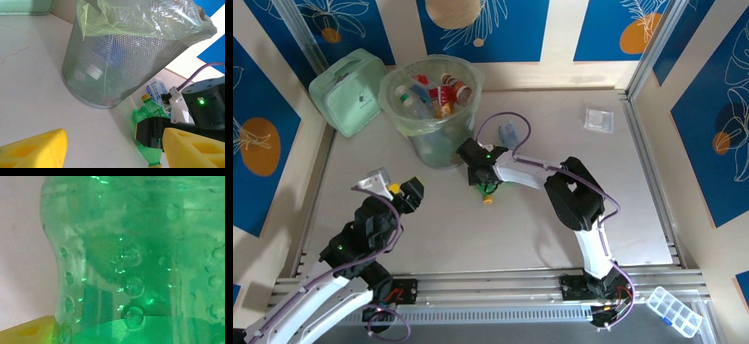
<question>Estimate depth: point (x=140, y=225).
Options: 1.6 inches | 2.6 inches</question>
<answer>2.6 inches</answer>
<question>Does the green bottle at (x=155, y=273) appear closer to the camera than point (x=9, y=227) in this picture?
Options: No | Yes</question>
<answer>Yes</answer>
<question>Would point (x=63, y=323) be more than 7 inches from the camera in this shot?
Options: Yes | No</question>
<answer>No</answer>
